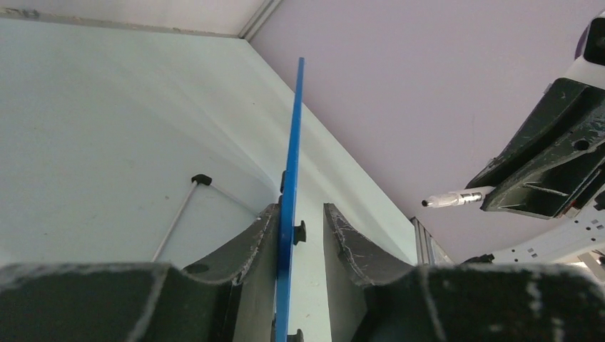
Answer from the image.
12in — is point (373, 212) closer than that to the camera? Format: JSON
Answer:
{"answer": false}
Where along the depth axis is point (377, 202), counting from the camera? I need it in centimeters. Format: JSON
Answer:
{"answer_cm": 79.4}
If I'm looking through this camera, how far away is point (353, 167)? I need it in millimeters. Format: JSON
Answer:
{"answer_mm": 829}
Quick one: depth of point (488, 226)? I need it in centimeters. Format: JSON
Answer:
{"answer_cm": 88.2}
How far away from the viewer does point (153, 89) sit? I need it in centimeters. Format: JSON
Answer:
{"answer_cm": 42.3}
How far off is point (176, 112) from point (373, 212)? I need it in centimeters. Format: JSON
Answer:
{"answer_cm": 49.1}
